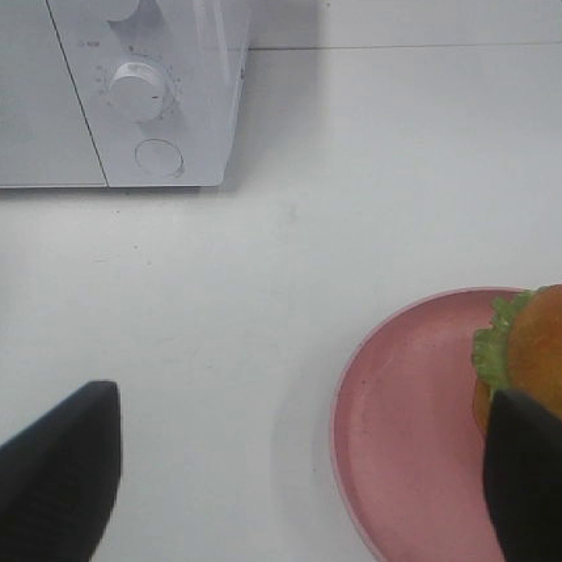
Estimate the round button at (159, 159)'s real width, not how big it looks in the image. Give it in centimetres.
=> approximately 3.4 centimetres
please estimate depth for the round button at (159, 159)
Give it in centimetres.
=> approximately 50.1 centimetres
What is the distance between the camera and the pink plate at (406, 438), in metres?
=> approximately 0.365 metres
